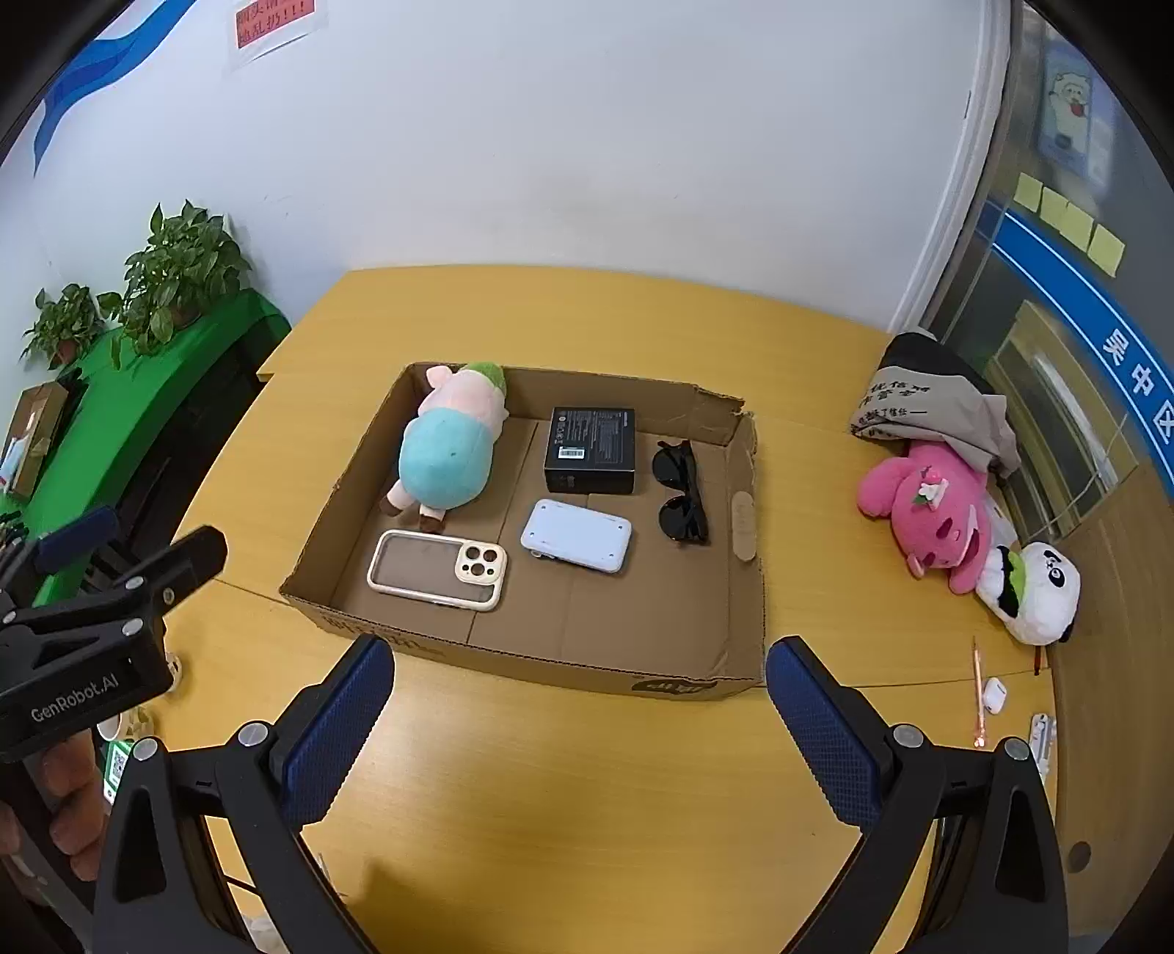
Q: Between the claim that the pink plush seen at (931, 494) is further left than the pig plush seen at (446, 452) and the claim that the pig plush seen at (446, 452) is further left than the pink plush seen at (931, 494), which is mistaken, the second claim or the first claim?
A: The first claim.
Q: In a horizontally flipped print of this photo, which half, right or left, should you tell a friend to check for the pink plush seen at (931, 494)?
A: Left.
